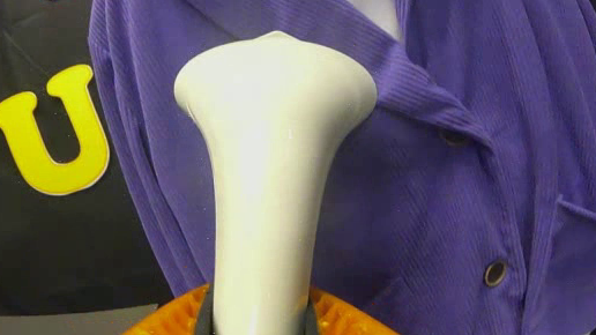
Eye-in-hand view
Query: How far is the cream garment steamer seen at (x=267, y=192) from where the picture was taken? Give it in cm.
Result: 12.5
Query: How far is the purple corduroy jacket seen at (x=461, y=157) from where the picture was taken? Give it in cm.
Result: 22.3
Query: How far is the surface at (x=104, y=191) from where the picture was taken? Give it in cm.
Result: 79.0
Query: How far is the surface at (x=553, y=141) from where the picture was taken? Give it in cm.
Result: 20.9
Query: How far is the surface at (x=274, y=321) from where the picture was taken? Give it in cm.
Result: 11.6
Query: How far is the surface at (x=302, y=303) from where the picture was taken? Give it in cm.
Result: 12.5
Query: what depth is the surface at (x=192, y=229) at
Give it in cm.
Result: 23.8
